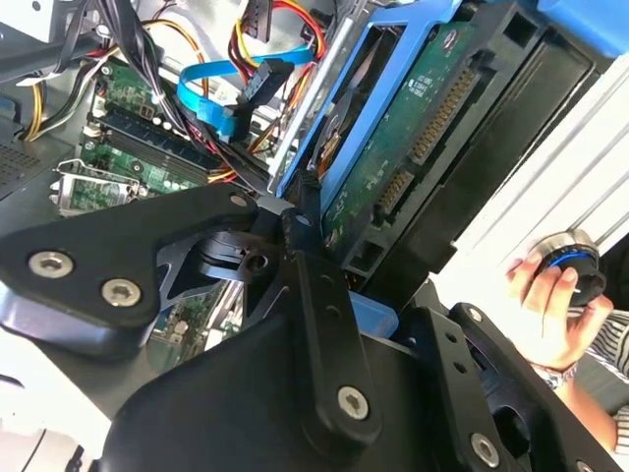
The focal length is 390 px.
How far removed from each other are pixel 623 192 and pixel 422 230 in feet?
1.331

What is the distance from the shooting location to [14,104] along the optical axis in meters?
0.336

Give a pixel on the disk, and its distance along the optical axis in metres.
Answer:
[413, 129], 0.099 metres

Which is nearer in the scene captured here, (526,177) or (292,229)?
(292,229)

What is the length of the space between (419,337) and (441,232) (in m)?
0.028

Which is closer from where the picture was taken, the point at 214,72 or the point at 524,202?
the point at 214,72

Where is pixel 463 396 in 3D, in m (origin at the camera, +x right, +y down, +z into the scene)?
(0.030, 0.032, 0.076)

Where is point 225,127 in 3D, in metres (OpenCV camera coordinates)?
(-0.034, -0.042, 0.153)

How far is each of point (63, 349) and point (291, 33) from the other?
12.10 inches

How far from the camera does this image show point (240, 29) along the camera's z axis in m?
0.180

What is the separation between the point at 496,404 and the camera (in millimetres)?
99

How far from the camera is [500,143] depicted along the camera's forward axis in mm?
92

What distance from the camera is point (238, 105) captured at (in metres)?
0.152

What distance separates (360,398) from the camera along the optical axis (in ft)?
0.210

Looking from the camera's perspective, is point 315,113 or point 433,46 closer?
point 433,46

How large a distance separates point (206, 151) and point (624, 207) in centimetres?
41.9

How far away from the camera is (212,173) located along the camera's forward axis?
0.964 feet

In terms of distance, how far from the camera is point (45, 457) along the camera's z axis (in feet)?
3.881
